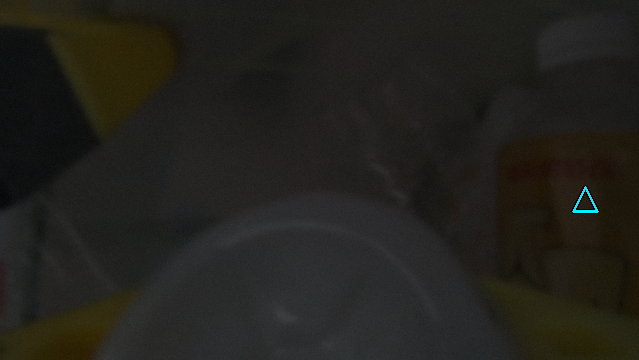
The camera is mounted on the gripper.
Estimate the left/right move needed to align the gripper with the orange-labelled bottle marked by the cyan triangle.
To line the gripper up with the orange-labelled bottle marked by the cyan triangle, it needs to move 7.5 centimetres right.
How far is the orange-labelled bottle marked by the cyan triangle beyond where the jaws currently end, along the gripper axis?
Ignoring sideways offset, the orange-labelled bottle marked by the cyan triangle is ahead of the fingertips along the gripper's axis by 3.6 centimetres.
